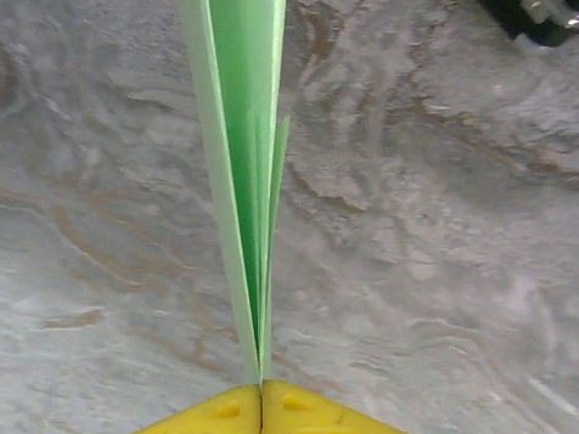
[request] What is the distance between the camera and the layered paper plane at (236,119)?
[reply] Close to 9.8 centimetres.
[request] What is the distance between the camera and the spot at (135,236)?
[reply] Close to 20.1 centimetres.
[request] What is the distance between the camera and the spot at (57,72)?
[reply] Close to 21.4 centimetres.
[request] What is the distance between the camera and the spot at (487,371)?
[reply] Close to 20.5 centimetres.
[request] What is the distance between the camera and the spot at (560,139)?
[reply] Close to 23.5 centimetres.
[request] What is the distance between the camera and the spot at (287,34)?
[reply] Close to 23.2 centimetres.
